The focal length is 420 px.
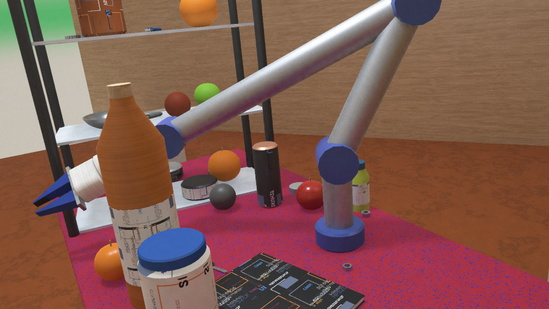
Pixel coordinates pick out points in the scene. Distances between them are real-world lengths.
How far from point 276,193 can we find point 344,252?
23.0cm

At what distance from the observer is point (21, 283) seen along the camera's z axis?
6.714 feet

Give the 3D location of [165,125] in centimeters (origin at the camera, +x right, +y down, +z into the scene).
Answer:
(-18.7, -5.0, 71.6)

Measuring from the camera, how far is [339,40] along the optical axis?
617 mm

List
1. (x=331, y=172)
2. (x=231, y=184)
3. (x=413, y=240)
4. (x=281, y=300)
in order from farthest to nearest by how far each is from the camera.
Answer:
(x=231, y=184), (x=413, y=240), (x=331, y=172), (x=281, y=300)

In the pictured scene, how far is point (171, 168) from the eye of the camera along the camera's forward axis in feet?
3.563

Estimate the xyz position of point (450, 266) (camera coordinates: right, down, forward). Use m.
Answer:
(0.262, 0.167, 0.619)

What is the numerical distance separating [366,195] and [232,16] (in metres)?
0.542

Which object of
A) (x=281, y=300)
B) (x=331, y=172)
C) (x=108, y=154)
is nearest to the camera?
(x=108, y=154)

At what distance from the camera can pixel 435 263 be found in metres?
0.628

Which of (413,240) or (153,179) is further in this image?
(413,240)

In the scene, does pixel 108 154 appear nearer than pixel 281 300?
Yes

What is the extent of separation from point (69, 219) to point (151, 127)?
0.400m

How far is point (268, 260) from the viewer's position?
0.662 metres

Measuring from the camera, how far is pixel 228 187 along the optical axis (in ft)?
2.857

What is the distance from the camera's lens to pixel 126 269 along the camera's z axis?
1.879 feet

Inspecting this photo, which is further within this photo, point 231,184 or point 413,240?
point 231,184

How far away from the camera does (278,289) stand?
587mm

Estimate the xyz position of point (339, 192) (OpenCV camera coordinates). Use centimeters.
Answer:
(10.4, 6.0, 66.5)

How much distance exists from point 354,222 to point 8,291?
1.982m

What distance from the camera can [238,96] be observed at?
0.679 metres

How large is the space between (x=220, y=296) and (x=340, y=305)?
0.166 metres

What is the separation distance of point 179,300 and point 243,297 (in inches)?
5.16
